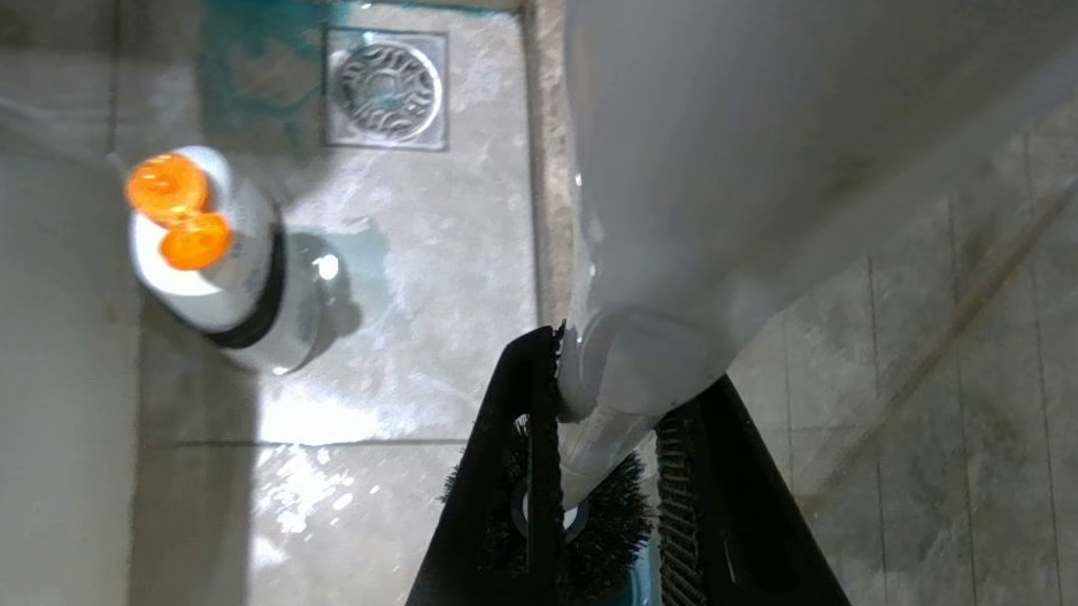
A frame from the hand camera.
[request] Find the floor drain in the camera frame (x right, y down, z forward) and report its coordinates in cm.
[reply] (-12.1, -25.7, 61.5)
[request] How is the cleaner positioned relative to the camera? Give its x, y, z in cm, where the axes are x right, y down, z forward.
[reply] (-14.2, -5.3, 33.4)
